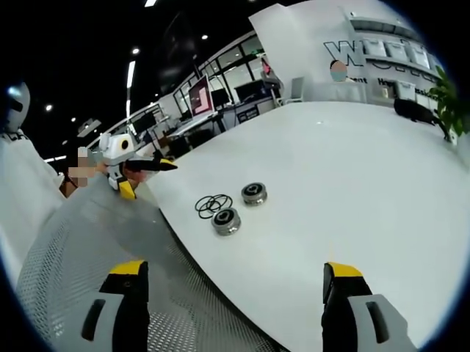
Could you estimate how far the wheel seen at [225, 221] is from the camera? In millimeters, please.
211 millimeters.
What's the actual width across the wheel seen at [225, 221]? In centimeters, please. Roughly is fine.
4 centimeters.
